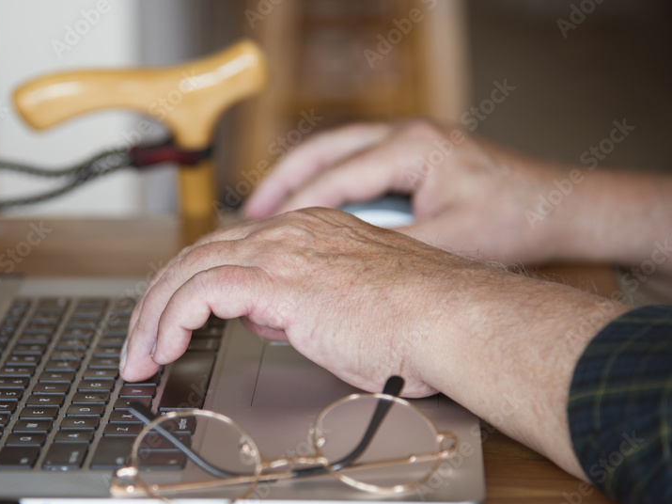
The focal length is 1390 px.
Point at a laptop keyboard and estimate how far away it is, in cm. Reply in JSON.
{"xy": [64, 394], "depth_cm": 58.7}
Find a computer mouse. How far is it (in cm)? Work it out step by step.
Position in the image: (383, 211)
Endpoints: (339, 208), (413, 212)
Apparent span = √((413 − 339)² + (212 − 208)²) = 74 px
Physical span ≈ 3.9 cm
Depth = focal length × physical span ÷ apparent span = 1390 × 3.9 ÷ 74 = 73.3 cm
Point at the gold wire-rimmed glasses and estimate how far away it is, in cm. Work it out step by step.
Position in the image: (246, 467)
Endpoints: (117, 470), (455, 436)
Apparent span = √((455 − 117)² + (470 − 436)²) = 340 px
Physical span ≈ 12.9 cm
Depth = focal length × physical span ÷ apparent span = 1390 × 12.9 ÷ 340 = 52.7 cm
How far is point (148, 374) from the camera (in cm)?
59.5
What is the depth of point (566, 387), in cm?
51.9
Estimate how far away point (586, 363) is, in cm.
51.7
